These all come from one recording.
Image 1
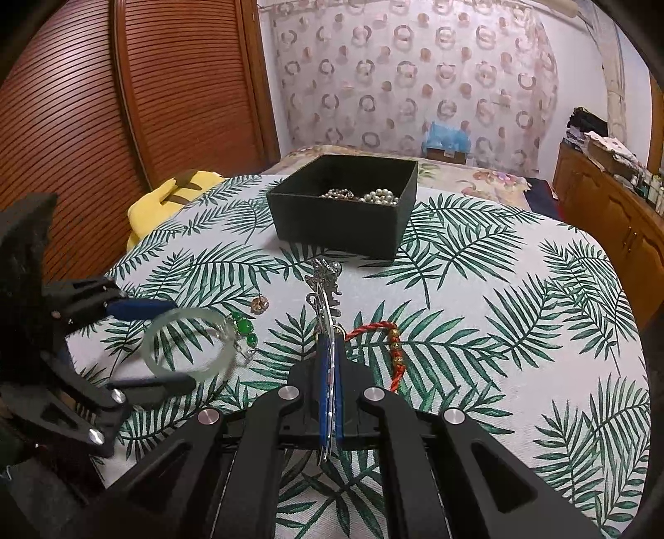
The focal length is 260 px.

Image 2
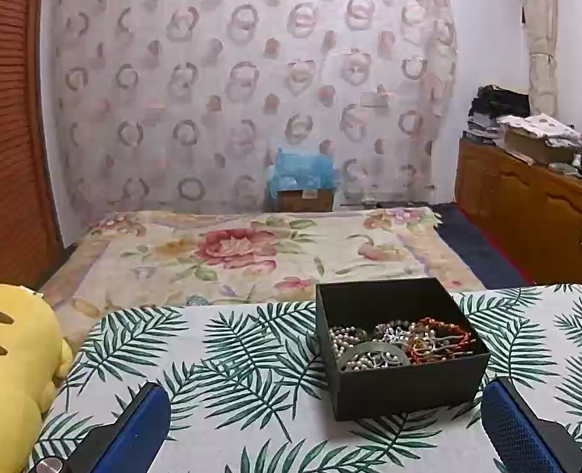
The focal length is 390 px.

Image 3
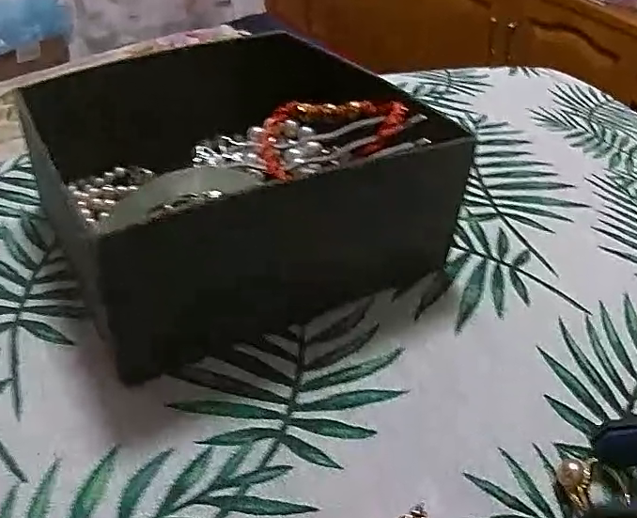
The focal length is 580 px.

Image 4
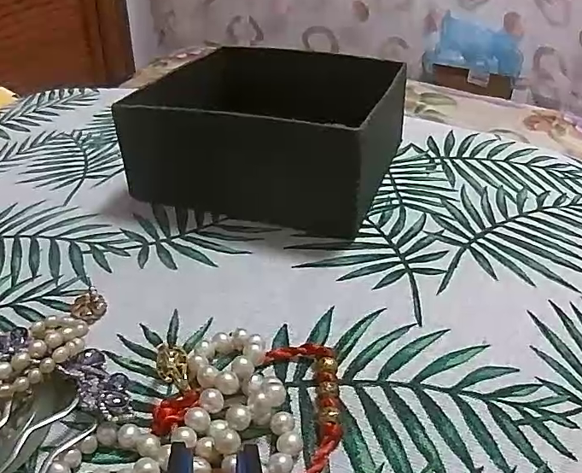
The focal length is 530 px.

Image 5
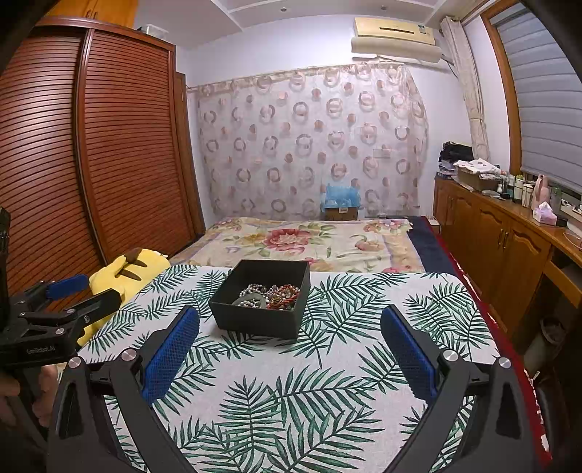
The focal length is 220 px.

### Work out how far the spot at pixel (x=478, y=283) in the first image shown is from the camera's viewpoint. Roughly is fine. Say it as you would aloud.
Eight inches.

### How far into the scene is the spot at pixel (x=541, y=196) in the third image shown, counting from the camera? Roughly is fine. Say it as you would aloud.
Eleven inches.

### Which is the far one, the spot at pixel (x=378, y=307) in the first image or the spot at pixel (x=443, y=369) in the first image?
The spot at pixel (x=378, y=307) in the first image.

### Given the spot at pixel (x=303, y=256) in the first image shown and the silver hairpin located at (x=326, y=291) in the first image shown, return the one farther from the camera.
The spot at pixel (x=303, y=256) in the first image shown.

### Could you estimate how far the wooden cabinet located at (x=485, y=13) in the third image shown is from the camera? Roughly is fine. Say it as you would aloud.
Fifty-six inches.

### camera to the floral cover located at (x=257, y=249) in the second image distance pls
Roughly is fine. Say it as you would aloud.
Forty-nine inches.

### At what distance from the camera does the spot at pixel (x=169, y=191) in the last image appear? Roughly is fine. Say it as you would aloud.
Forty-seven inches.

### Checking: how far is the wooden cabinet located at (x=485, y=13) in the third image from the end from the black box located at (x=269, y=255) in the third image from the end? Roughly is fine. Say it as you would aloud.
Fifty-nine inches.

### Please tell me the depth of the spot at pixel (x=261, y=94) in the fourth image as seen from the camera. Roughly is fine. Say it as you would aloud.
Fourteen inches.

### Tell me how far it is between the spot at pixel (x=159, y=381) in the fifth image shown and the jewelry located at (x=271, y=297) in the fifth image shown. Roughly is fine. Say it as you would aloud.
Eleven inches.

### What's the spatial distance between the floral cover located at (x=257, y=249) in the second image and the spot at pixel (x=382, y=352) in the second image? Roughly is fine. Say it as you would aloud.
Thirty-seven inches.

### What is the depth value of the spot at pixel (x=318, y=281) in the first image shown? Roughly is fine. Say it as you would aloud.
Five inches.

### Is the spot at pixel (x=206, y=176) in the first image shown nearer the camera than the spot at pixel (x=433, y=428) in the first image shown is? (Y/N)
N.

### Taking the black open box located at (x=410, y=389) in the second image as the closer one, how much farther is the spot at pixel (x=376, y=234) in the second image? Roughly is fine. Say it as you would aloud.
Forty-three inches.

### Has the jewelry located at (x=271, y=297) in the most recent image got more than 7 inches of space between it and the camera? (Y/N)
Y.

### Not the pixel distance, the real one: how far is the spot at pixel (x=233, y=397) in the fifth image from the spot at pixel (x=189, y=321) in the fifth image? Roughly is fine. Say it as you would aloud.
Seven inches.

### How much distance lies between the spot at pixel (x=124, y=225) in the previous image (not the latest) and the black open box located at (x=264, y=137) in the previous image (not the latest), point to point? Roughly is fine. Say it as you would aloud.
Three inches.

